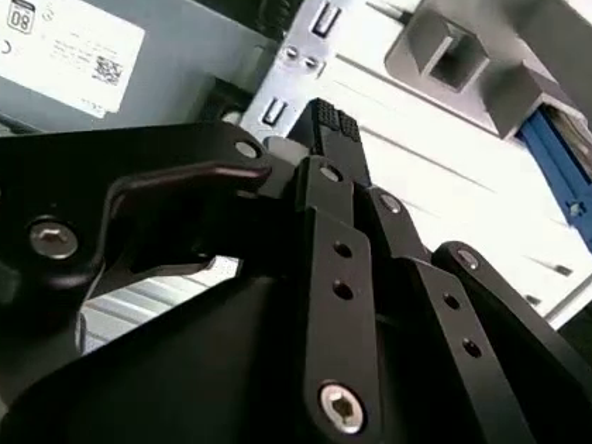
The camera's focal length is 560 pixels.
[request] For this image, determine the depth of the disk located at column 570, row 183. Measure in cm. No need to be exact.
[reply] Around 28 cm.
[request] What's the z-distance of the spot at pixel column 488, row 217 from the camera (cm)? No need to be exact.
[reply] The spot at pixel column 488, row 217 sits about 43 cm away.
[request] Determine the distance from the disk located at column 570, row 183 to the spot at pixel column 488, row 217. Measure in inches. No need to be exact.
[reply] Just about 6 in.
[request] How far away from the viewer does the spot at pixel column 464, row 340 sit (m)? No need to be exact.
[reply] Roughly 0.09 m from the viewpoint.
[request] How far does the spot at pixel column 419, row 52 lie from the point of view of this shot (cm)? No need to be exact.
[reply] I'd say 33 cm.
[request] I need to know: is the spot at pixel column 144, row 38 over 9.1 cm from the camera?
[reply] Yes.
